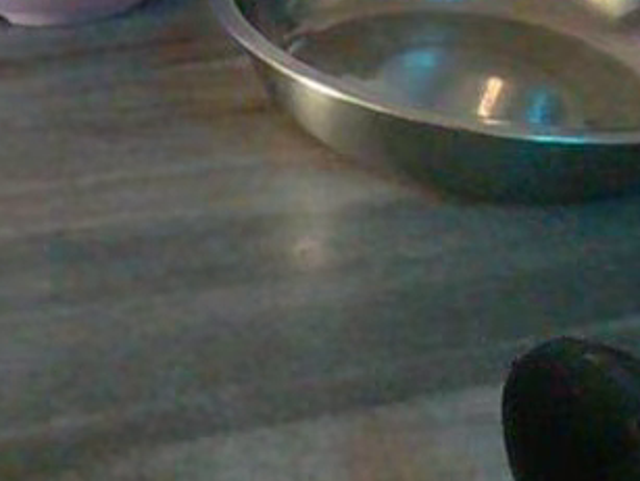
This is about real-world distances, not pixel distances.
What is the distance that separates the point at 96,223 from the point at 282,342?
5.1 centimetres

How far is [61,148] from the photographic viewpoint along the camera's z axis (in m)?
0.198

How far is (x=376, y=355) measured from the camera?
0.157 metres

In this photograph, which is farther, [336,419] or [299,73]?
[299,73]

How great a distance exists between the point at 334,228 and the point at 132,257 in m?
0.043

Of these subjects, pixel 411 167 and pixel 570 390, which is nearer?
pixel 570 390

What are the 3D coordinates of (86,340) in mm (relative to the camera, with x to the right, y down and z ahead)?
(-43, 18, 151)

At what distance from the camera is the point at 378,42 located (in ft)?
0.812

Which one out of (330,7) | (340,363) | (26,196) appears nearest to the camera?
(340,363)

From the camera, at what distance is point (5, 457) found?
5.10 inches

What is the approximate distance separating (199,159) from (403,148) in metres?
0.046

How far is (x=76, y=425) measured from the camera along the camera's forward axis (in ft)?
0.446

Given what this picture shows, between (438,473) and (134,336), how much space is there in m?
0.059

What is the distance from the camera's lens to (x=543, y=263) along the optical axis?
0.182 m

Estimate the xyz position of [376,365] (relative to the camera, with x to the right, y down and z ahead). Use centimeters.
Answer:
(1.0, 2.3, 15.5)

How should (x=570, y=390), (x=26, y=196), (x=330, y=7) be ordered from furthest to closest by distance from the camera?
(x=330, y=7), (x=26, y=196), (x=570, y=390)

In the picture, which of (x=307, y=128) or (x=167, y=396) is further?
(x=307, y=128)

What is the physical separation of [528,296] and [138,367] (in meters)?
0.078

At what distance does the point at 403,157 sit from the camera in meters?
0.193

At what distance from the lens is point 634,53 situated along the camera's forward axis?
0.809 ft

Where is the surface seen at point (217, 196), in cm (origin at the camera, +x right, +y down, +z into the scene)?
(-2.3, -1.0, 18.9)

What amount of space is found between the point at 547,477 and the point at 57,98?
0.163 meters

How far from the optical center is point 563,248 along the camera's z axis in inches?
7.34
